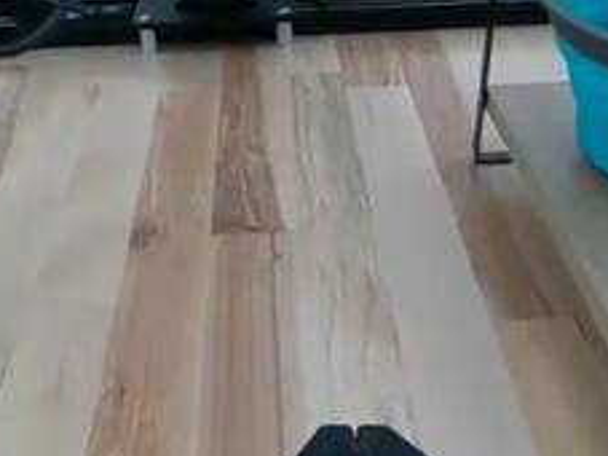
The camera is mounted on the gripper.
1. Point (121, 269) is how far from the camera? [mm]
443 mm
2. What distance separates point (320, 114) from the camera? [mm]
593 mm
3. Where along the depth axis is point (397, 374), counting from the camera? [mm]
372 mm
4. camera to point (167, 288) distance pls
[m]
0.429 m
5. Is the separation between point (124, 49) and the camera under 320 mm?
nope
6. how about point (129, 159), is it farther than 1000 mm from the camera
nope
